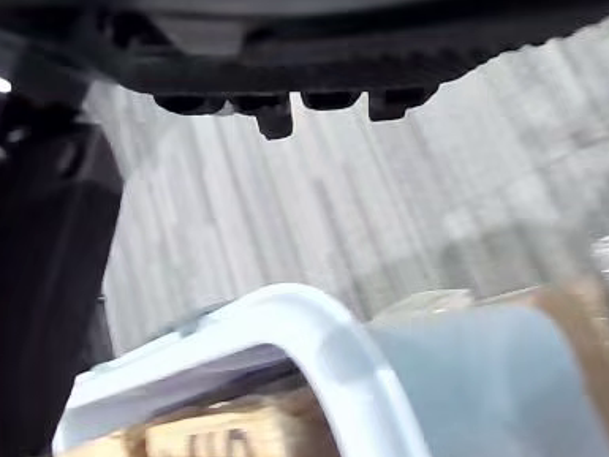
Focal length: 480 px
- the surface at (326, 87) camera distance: 3 inches
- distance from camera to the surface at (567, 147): 25 inches
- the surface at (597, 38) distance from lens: 23 inches
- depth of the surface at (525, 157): 26 inches
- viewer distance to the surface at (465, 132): 28 inches
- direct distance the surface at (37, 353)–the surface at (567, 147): 27 inches
